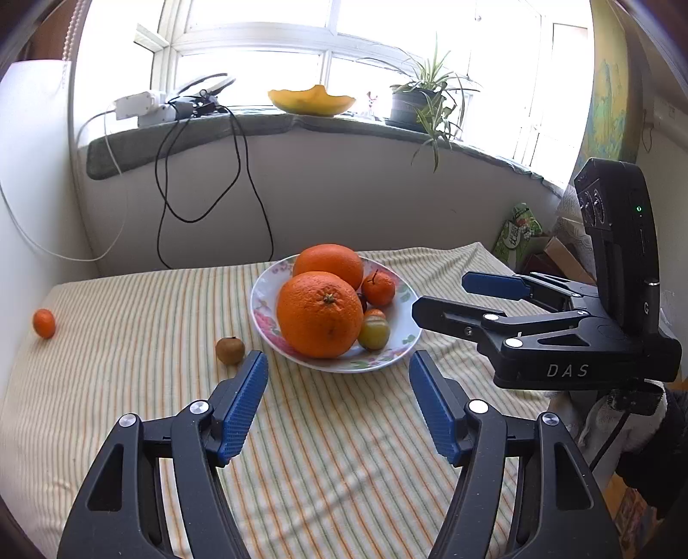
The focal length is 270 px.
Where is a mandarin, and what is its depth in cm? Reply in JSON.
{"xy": [379, 287], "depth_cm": 27.7}
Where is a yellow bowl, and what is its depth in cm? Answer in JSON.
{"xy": [312, 101], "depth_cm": 39.4}
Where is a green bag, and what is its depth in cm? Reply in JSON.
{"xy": [518, 232], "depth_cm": 70.4}
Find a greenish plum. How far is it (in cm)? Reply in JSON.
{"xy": [373, 333], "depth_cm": 22.9}
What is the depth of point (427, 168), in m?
0.552
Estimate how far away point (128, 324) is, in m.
0.227
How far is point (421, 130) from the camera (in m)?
0.510
